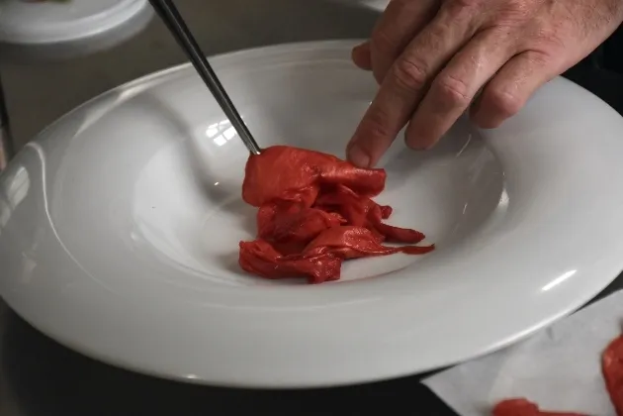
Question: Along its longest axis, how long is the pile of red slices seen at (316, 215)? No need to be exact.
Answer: 0.10 meters.

